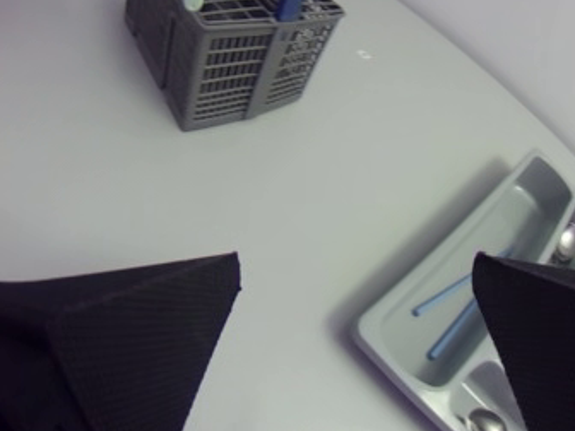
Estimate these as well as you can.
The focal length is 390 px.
The surface at <137, 14> and the surface at <490, 4>: which is further from the camera? Answer in a sentence.
Out of the surface at <137, 14> and the surface at <490, 4>, the one further from the camera is the surface at <490, 4>.

Now determine: the surface at <207, 274> or the surface at <278, 5>, which is farther from the camera? Answer in a sentence.
Between the surface at <207, 274> and the surface at <278, 5>, the more distant from the lens is the surface at <278, 5>.

I'm trying to figure out how much farther back the surface at <447, 67> is than the grey drawer organizer at <411, 329>. Any idea? Answer in a sentence.
The range offset of the surface at <447, 67> beyond the grey drawer organizer at <411, 329> is 27.8 centimeters.

How far is the surface at <497, 308> from where the picture was taken? Answer in a sentence.
By my estimate, the surface at <497, 308> is 8.5 centimeters from the camera.

Please tell me the depth of the surface at <195, 108> as seen from the camera. Answer in a sentence.
The camera is separated from the surface at <195, 108> by 32.4 centimeters.

